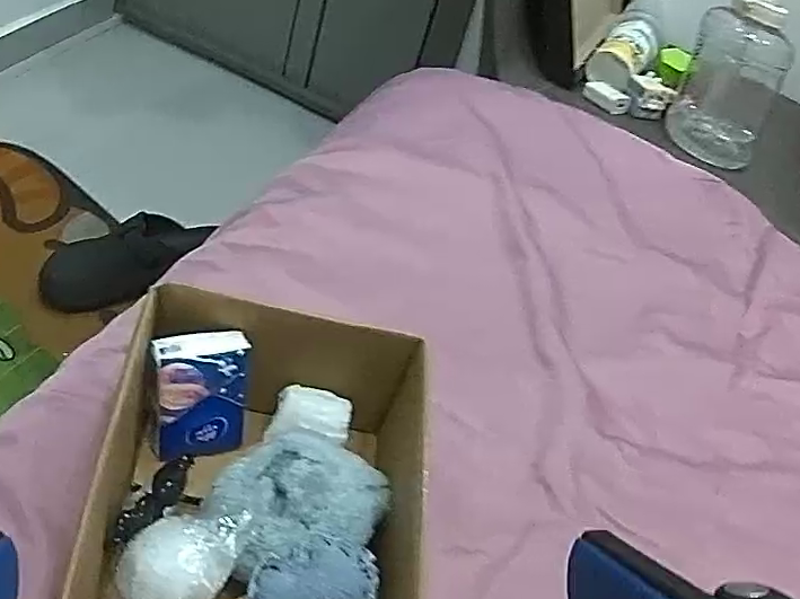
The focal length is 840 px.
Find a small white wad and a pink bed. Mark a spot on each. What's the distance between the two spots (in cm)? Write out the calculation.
Small white wad: pixel (311, 415), depth ≈ 46.6 cm
Pink bed: pixel (644, 319), depth ≈ 62.5 cm
Gap across the image ≈ 27.3 cm
Depth gap = 62.5 - 46.6 = 15.9 cm
Straight-line distance = sqrt(gap across the image^2 + depth gap^2) = sqrt(27.3^2 + 15.9^2) = 31.6 cm
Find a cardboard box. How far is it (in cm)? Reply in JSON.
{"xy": [246, 511], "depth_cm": 39.8}
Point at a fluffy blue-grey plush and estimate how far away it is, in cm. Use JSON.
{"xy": [306, 511], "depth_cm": 40.3}
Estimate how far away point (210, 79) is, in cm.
161.8
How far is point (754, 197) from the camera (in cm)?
85.2
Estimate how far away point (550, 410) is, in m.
0.547
